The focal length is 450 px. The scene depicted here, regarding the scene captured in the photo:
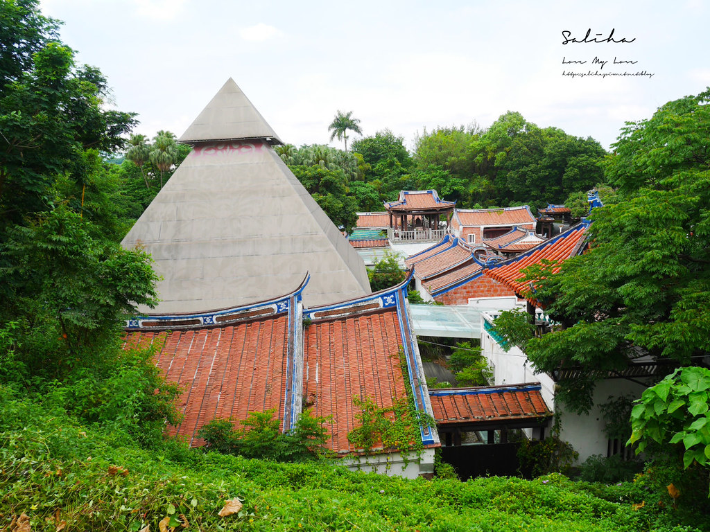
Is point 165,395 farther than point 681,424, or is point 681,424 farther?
point 165,395

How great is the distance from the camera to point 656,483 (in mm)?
5812

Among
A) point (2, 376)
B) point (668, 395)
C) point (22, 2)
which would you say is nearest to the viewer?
point (668, 395)

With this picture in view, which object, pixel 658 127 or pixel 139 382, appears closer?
pixel 139 382

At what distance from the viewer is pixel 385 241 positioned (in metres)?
40.2

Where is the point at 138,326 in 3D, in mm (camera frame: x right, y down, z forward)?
(-5097, 1427, 10586)

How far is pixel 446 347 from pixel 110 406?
1516 centimetres

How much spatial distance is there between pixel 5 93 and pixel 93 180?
23.6 feet

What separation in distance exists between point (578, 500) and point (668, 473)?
3.73 feet

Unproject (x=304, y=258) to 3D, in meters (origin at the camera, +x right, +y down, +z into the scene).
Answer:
(-1.61, -0.25, 14.21)

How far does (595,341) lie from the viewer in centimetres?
786

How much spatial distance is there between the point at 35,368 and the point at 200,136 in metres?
10.2

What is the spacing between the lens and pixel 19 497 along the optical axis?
350cm

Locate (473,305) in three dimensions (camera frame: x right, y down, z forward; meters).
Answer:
(5.73, 1.92, 21.67)

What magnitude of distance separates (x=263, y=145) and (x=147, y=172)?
80.2 ft

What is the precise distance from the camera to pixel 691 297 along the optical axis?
22.2ft

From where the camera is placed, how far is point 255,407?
322 inches

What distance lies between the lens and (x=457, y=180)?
190ft

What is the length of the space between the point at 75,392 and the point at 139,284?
1737 millimetres

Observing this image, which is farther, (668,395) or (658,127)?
(658,127)

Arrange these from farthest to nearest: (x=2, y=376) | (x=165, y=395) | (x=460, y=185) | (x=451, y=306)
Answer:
(x=460, y=185), (x=451, y=306), (x=165, y=395), (x=2, y=376)

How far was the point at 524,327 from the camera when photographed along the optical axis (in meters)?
9.68

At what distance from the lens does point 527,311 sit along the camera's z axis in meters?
11.8
